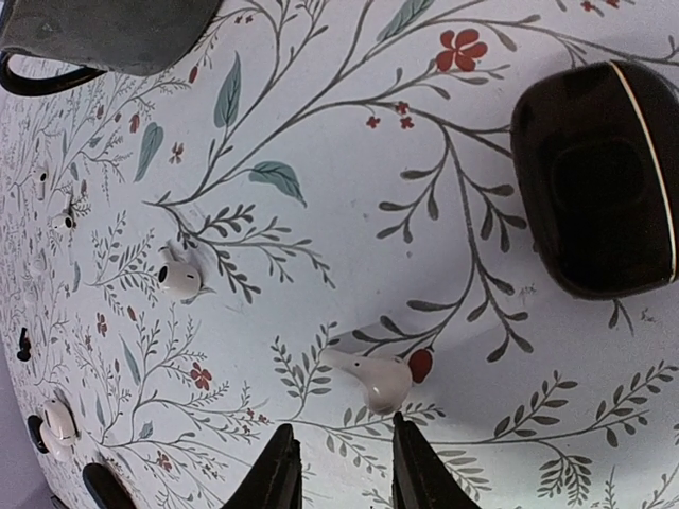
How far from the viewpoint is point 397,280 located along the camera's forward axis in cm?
10.5

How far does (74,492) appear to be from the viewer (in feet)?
1.061

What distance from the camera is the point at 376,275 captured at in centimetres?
10.8

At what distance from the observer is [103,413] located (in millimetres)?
215

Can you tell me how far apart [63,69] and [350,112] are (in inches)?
12.57

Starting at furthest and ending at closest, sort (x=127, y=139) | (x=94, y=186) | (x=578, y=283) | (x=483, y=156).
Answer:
(x=94, y=186) > (x=127, y=139) > (x=483, y=156) > (x=578, y=283)

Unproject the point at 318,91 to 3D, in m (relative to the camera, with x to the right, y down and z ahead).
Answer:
(-0.007, -0.054, 0.113)

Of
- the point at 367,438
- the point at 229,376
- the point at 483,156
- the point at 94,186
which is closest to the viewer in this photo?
the point at 483,156

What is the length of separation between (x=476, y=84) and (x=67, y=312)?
0.311 metres

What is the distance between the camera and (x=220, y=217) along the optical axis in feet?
0.449

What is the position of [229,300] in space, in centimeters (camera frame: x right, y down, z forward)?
(-4.4, 1.9, 13.7)

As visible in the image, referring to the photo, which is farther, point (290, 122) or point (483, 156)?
point (290, 122)

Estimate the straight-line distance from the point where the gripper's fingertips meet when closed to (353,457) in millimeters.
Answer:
30

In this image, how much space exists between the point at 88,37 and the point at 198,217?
0.302ft

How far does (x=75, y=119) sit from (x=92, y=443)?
0.906ft

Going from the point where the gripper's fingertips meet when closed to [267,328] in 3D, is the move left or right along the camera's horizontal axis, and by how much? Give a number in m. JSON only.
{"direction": "left", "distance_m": 0.028}

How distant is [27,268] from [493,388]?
44.4 cm

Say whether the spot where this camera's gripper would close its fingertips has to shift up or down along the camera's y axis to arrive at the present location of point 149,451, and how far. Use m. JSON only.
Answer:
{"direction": "down", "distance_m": 0.075}

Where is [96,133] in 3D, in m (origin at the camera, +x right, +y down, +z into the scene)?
(-0.162, -0.079, 0.193)

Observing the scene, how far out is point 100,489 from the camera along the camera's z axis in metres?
0.210

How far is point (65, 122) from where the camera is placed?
0.226 metres

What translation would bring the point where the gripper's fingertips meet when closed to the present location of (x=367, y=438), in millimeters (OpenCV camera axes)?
(8, 11, 19)

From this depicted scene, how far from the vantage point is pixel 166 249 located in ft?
0.492

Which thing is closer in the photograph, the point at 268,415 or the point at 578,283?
the point at 578,283

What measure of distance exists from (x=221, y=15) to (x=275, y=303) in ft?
0.427

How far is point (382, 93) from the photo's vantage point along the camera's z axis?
0.338ft

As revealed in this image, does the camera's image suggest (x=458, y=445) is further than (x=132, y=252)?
No
